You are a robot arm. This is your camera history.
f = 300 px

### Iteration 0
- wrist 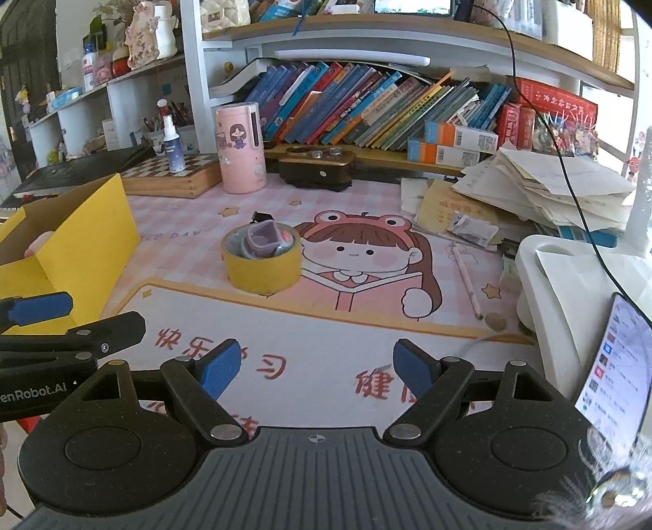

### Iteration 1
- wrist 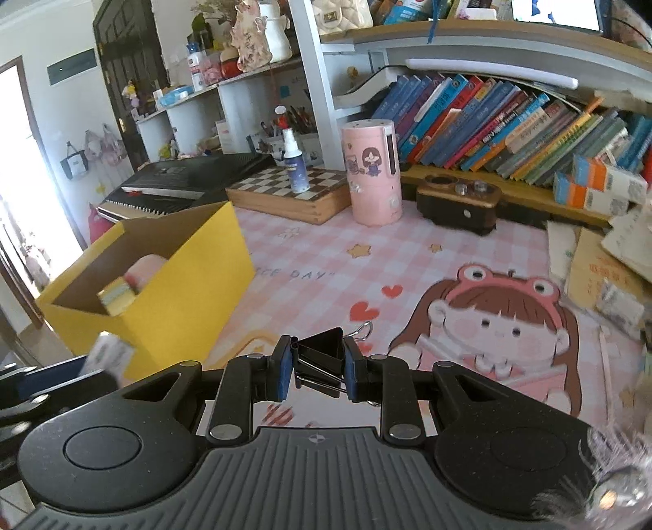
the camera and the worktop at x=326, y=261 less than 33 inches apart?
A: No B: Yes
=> B
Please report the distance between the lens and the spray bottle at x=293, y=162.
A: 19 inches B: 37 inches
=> A
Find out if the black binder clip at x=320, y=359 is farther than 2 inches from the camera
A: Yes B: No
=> A
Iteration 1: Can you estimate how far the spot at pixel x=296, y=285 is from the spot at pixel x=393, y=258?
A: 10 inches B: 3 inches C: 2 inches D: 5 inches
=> D
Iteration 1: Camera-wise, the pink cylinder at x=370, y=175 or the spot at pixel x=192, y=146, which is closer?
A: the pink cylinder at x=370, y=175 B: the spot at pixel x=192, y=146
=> A
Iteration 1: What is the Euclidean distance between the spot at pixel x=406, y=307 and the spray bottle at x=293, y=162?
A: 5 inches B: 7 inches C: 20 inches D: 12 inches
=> D
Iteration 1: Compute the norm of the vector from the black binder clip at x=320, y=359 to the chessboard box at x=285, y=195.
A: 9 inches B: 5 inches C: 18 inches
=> C
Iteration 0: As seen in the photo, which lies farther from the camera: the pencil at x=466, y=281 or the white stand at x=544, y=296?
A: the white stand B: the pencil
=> B
